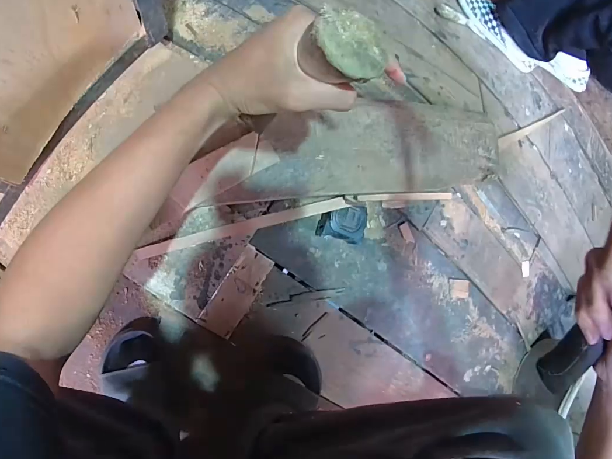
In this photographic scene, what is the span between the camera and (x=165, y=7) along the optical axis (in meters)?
0.512

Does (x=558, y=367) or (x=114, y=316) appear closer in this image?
(x=558, y=367)

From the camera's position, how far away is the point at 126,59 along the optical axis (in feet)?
1.412

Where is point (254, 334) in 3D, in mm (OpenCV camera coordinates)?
(-78, 163, 540)

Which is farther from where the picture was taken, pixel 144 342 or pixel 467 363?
pixel 467 363

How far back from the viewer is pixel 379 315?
59.8cm

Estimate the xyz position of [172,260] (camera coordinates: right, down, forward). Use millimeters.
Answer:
(-195, 43, 502)

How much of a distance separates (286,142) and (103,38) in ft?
0.928

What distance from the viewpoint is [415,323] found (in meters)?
0.616

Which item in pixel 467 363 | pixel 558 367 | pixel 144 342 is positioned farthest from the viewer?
pixel 467 363

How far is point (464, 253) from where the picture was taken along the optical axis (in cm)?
64.7

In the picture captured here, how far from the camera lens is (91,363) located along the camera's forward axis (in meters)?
0.462

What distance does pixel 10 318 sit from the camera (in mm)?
156

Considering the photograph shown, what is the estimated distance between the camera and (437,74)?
654 millimetres

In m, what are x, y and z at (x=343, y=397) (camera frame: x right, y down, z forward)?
(0.073, 0.283, 0.568)

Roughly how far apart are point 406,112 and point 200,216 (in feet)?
1.169

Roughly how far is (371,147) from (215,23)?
0.333 metres

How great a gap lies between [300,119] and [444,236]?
34.3 cm

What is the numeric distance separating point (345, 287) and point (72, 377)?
47.6cm

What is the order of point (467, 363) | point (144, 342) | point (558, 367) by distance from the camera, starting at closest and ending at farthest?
1. point (558, 367)
2. point (144, 342)
3. point (467, 363)

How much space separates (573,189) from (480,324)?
0.496 meters

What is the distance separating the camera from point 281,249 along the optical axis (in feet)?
1.813

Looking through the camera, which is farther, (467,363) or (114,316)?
(467,363)
